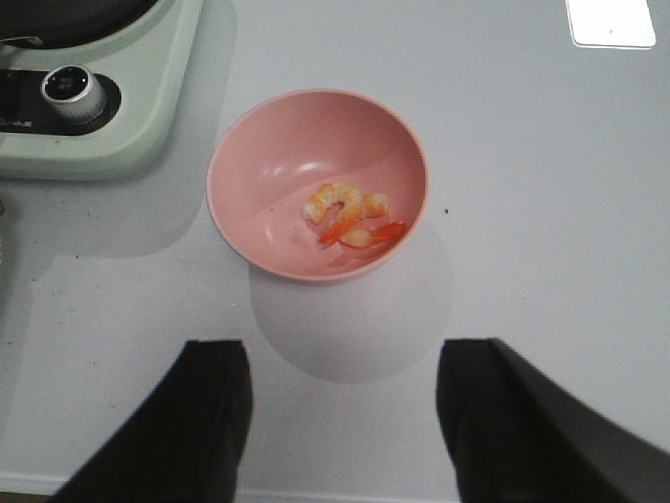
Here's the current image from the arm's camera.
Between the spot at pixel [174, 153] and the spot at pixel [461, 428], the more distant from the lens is the spot at pixel [174, 153].
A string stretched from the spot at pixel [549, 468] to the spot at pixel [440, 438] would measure 24 centimeters.
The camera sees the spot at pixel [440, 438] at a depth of 30 centimeters.
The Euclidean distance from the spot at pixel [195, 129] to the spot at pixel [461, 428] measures 35 centimeters.
